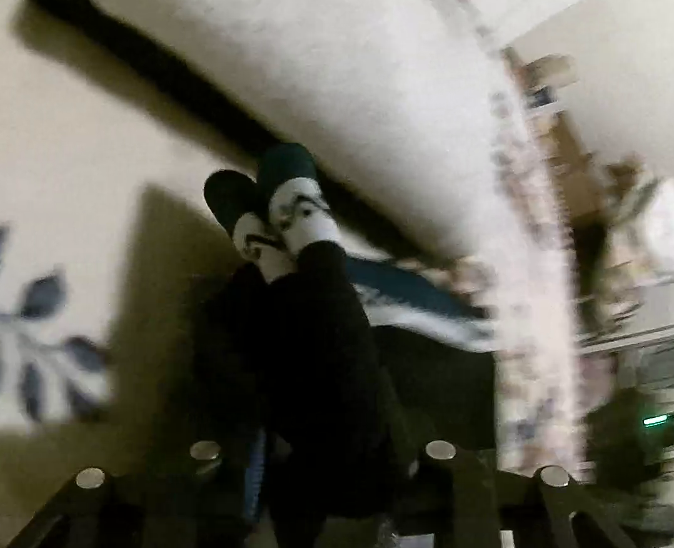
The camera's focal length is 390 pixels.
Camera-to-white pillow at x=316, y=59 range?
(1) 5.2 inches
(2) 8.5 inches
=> 1
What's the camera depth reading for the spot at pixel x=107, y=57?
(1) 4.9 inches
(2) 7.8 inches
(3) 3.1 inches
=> 1
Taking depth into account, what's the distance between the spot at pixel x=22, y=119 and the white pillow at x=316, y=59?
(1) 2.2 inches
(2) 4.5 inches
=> 2
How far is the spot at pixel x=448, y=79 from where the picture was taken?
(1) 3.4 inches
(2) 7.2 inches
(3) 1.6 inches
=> 2
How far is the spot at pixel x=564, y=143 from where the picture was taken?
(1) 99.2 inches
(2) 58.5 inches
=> 2
